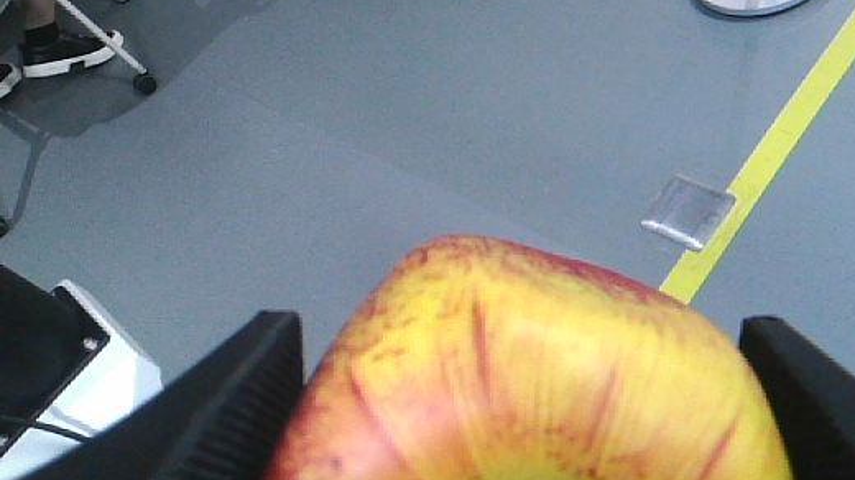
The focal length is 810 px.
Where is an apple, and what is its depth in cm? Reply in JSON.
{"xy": [520, 418], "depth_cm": 8.9}
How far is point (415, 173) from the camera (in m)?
1.678
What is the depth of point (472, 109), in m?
1.737
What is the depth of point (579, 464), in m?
0.090
